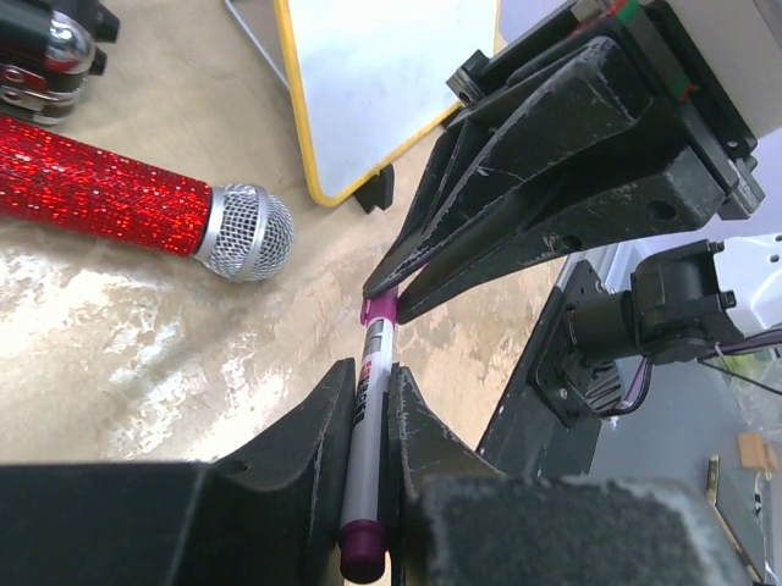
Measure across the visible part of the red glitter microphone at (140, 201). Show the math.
Actual span: about 3.5 cm
Edges: (129, 242), (150, 166)
Span in pixels = sqrt((150 - 129)^2 + (242 - 166)^2) = 79 px
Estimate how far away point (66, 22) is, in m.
0.181
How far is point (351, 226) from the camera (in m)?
0.336
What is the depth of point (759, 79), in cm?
11.2
